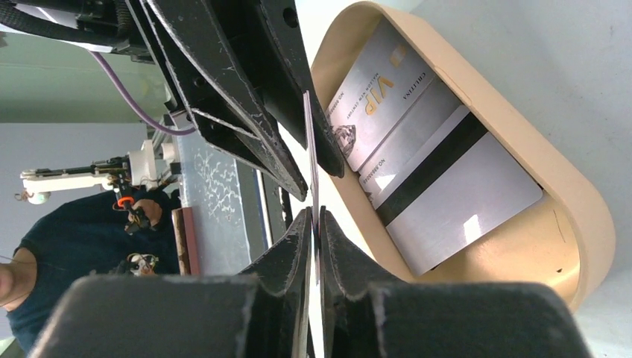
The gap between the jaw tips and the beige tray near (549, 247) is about 0.109 m.
